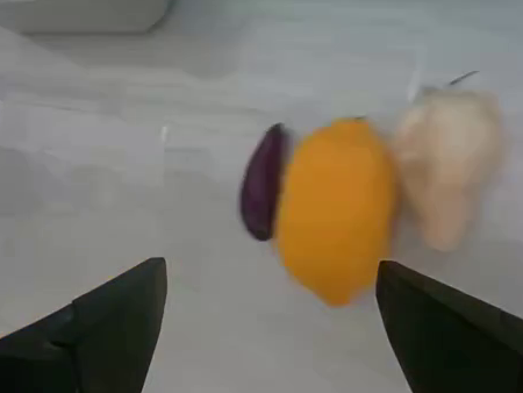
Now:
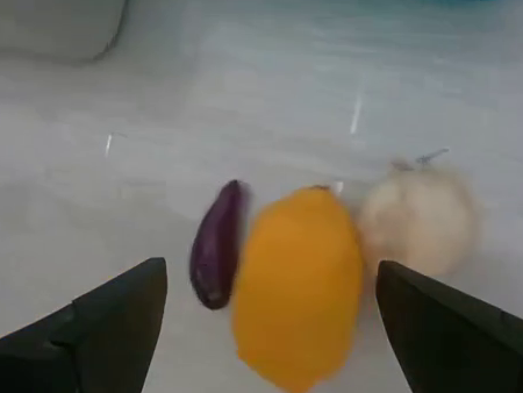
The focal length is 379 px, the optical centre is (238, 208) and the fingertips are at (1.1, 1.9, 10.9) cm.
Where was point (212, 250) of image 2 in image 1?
[259, 187]
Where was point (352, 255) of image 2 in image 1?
[384, 173]
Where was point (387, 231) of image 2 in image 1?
[417, 149]
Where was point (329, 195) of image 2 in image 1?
[362, 124]
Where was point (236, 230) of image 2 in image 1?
[281, 168]
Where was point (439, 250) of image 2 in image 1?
[465, 159]
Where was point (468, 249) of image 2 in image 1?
[494, 158]
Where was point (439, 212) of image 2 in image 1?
[465, 126]
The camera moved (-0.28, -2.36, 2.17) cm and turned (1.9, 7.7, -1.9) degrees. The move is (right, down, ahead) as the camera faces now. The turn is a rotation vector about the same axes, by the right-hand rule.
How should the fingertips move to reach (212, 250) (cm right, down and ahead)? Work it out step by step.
Match in image 1: (259, 187)
Lens distortion: small
Corrected for the turn = (259, 187) rotated by (-1.9, -7.7, 1.9) degrees = (208, 199)
Disparity in y = 199 - 250 = -51 px
Pixels from centre = 199 - 208 = -9 px
Depth = (focal length * move down - pixels from centre * move ahead) / disparity = (379 * (-2.36) - (-9) * 2.17) / (-51) = (-894.44 - (-19.53)) / (-51) = -874.91 / (-51) = 17.2 cm
Right of the camera = (x - centre x) * depth / focal length = (212 - 238) * 17.2 / 379 = -1.2 cm
Down from the camera = (y - centre y) * depth / focal length = (250 - 208) * 17.2 / 379 = 1.9 cm
From the fingertips = (right, down, depth) - fingertips = (-1.2, 1.9, 17.2) - (1.1, 1.9, 10.9) = (-2.3, 0.0, 6.3) cm
Would the fingertips close on that exact spot? no
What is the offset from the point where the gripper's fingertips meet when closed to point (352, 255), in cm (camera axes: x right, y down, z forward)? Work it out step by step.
Match in image 1: (384, 173)
Lens distortion: small
Corrected for the turn = (384, 173) rotated by (-1.9, -7.7, 1.9) degrees = (329, 191)
Disparity in y = 191 - 255 = -64 px
Pixels from centre = 191 - 208 = -17 px
Depth = (focal length * move down - pixels from centre * move ahead) / disparity = (379 * (-2.36) - (-17) * 2.17) / (-64) = (-894.44 - (-36.89)) / (-64) = -857.55 / (-64) = 13.4 cm
Right of the camera = (x - centre x) * depth / focal length = (352 - 238) * 13.4 / 379 = 4.0 cm
Down from the camera = (y - centre y) * depth / focal length = (255 - 208) * 13.4 / 379 = 1.7 cm
From the fingertips = (right, down, depth) - fingertips = (4.0, 1.7, 13.4) - (1.1, 1.9, 10.9) = (2.9, -0.2, 2.5) cm
Would the fingertips close on that exact spot? no
